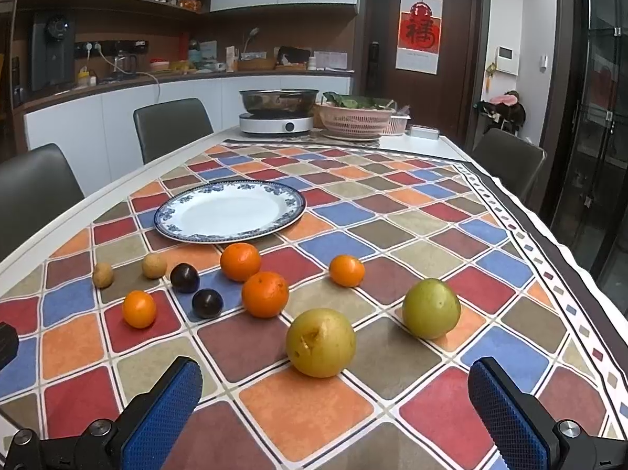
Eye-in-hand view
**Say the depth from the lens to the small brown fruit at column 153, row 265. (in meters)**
Approx. 0.290 meters

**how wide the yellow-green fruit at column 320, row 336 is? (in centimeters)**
Approx. 4.5 centimeters

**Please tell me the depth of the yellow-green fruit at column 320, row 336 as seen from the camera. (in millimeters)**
Approx. 197 millimeters

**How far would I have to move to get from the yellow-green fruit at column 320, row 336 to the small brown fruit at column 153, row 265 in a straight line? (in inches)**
Approx. 7.9 inches

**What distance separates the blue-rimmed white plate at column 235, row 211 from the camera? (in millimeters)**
Approx. 442 millimeters

